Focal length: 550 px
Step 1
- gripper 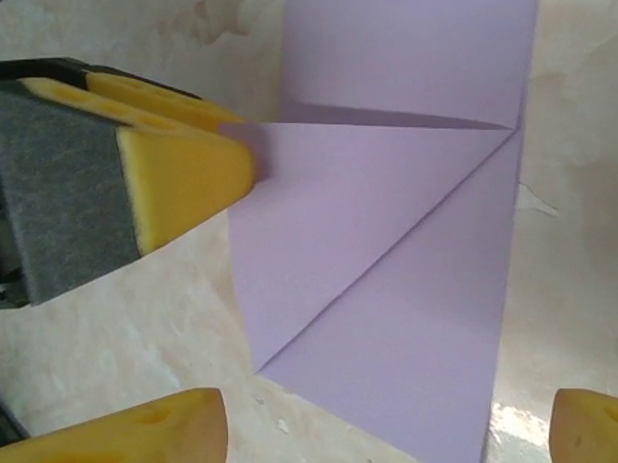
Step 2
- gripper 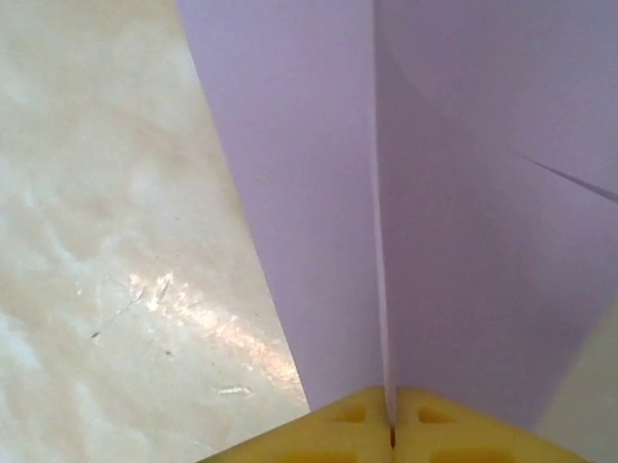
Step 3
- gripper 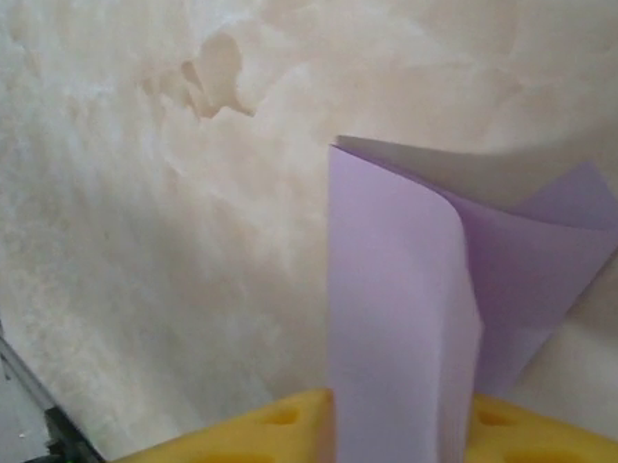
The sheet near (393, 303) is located 2.1 inches from the end effector's fingertips.
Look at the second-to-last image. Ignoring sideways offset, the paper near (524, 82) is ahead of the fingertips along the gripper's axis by 1.1 inches.
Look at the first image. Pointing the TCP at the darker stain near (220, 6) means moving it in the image up.
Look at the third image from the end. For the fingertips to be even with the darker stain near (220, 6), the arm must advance 6.9 inches.
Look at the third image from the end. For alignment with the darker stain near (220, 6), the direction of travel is left.
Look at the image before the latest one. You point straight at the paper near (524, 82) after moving 1.0 inches to the right and 2.0 inches up.
